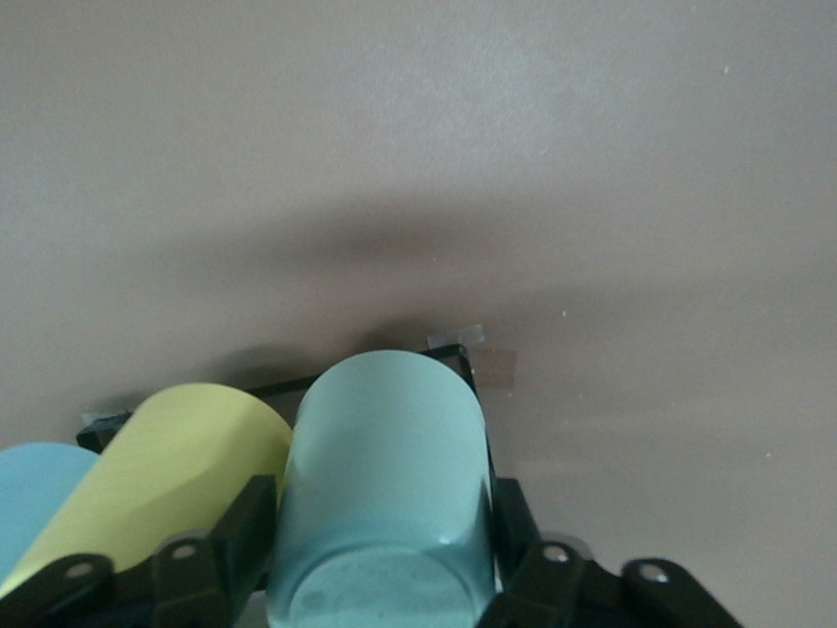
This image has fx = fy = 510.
- Does the direction the gripper faces take it within 1.1 inches of the yellow cup at [185, 458]? Return a boolean.
- false
- Please report the distance between the lens and the sage green cup at [381, 458]. Reply in plain English.
- The sage green cup at [381, 458] sits about 6 inches away.
- I want to know how far the yellow cup at [185, 458] is from the camera. Reply in plain English.
- Roughly 7 inches.
